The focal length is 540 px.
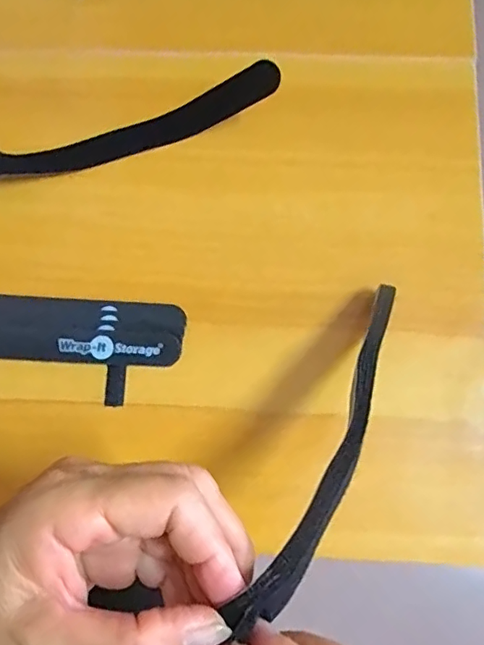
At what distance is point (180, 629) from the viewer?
168 millimetres

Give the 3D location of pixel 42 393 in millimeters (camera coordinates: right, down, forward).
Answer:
(-113, 40, 300)

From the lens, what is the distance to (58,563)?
0.552ft

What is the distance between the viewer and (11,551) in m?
0.17

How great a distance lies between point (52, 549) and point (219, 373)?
6.00 inches

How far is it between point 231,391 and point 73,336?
0.309 feet

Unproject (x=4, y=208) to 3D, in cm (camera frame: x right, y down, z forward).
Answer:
(-14.4, -6.9, 32.2)

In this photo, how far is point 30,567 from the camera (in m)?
0.17

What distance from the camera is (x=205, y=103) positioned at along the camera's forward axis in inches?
12.89

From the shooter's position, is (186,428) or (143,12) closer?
(186,428)

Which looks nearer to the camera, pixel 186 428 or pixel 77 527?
pixel 77 527

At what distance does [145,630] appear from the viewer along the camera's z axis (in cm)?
16.5

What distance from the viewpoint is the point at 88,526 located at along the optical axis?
16.8 centimetres

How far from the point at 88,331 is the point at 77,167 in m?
0.10

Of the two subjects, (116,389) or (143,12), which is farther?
(143,12)

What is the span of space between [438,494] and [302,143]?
221 millimetres

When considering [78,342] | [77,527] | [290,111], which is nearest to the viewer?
[77,527]

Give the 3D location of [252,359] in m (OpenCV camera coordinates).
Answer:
(0.005, 0.021, 0.309)

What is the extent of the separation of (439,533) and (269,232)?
0.631 ft

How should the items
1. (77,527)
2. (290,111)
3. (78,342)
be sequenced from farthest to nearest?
(290,111)
(78,342)
(77,527)

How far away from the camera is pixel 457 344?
0.31m

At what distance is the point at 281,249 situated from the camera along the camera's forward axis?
1.088ft

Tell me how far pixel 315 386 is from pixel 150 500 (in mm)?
151
